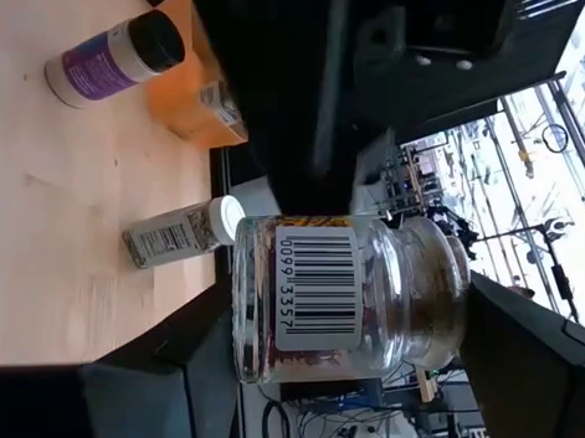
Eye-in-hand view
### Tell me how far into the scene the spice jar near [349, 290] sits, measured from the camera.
0.088 m

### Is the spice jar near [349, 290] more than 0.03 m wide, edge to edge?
yes

